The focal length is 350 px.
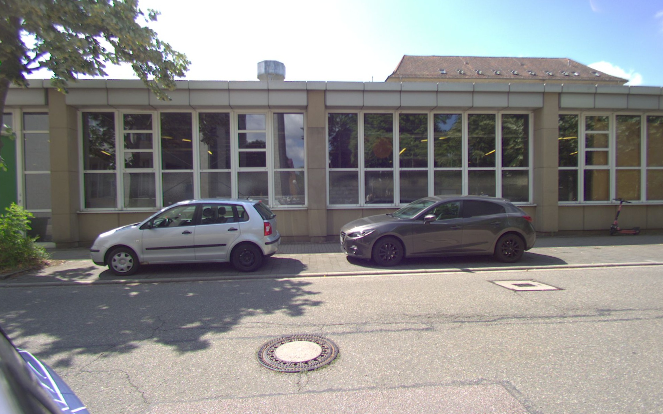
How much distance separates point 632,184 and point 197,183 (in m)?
14.8

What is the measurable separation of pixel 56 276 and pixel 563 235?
13.3 m

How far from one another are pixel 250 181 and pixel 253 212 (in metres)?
4.28

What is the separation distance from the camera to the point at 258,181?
11.1 m

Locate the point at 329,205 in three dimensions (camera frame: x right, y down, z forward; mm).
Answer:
(-78, -33, 11071)

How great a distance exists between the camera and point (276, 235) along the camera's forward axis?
7245mm

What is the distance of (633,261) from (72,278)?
36.8ft

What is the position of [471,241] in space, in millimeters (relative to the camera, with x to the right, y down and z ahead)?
(2974, 707, 7426)

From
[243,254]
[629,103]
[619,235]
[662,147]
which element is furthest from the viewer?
[662,147]

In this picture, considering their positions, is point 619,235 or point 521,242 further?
point 619,235

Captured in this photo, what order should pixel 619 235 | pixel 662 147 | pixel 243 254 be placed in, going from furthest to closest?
pixel 662 147 > pixel 619 235 > pixel 243 254

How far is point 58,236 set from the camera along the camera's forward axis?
1011 centimetres

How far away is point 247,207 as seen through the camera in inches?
280

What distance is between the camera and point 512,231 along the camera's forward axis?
7512 millimetres

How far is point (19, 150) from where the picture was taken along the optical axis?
10423 mm

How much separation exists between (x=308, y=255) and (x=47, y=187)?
10.6 metres

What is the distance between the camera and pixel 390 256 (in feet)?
24.2

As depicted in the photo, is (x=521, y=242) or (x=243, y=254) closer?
(x=243, y=254)

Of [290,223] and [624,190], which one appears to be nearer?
[290,223]

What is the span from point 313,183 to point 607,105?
10.4m

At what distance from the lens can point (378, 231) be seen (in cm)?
724

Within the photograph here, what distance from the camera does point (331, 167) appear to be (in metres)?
11.3

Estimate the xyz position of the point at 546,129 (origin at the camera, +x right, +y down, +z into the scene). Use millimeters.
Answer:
(6963, -2436, 11357)
